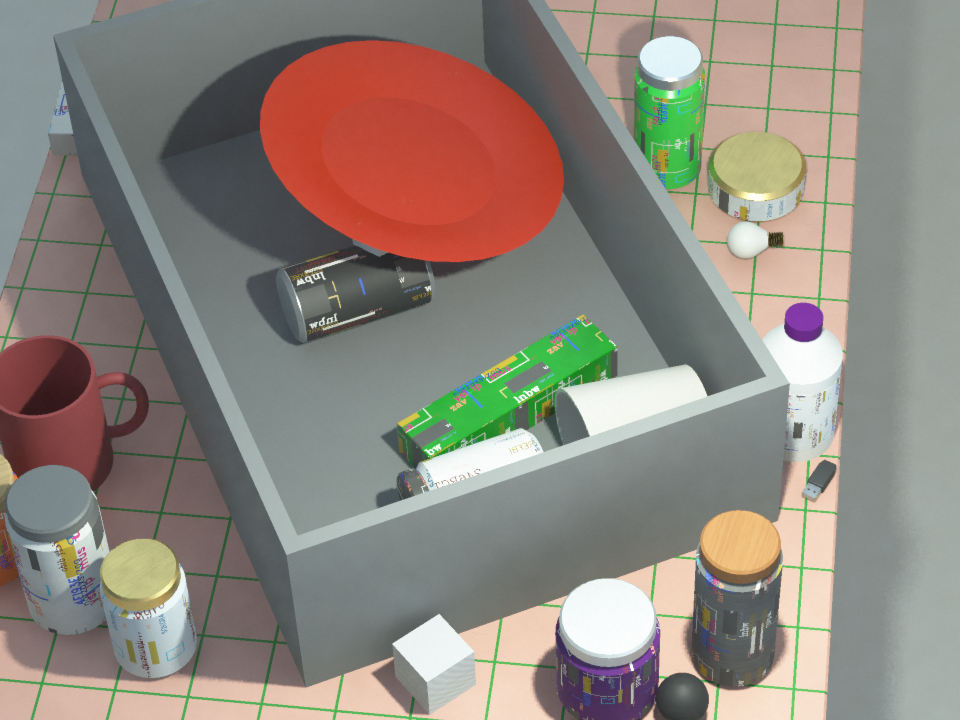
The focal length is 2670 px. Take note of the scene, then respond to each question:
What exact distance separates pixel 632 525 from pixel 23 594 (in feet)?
1.585

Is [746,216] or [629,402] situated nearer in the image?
[629,402]

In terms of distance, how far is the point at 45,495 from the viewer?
1.995 meters

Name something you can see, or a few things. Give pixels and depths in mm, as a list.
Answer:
- jar [58, 547]: 1986 mm
- bottle [807, 380]: 2088 mm

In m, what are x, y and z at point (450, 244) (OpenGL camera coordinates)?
(-0.024, 0.094, -2.180)

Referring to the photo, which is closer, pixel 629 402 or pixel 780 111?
pixel 629 402

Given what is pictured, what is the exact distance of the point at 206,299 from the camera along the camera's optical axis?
7.533 ft

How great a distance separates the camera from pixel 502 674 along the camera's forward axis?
2.038 metres

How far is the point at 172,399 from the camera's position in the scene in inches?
87.71

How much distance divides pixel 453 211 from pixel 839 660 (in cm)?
103.2

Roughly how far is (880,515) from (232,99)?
112.5 centimetres

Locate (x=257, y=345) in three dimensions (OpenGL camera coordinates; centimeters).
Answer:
(-18.9, 1.2, -226.0)

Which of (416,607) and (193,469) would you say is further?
(193,469)

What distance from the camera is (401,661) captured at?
79.08 inches

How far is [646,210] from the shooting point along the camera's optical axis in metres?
2.153

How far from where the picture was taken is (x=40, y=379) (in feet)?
7.110

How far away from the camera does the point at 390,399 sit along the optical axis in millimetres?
2216

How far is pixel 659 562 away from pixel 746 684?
13.5 cm
